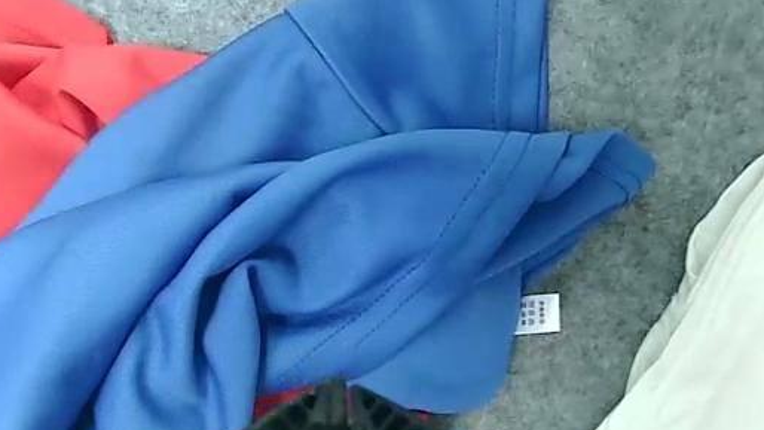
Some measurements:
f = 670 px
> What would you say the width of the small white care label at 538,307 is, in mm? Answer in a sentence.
A gripper closing on the small white care label at 538,307 needs an opening of about 13 millimeters.
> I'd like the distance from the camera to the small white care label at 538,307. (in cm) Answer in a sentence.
The z-distance from the camera to the small white care label at 538,307 is 23.8 centimeters.
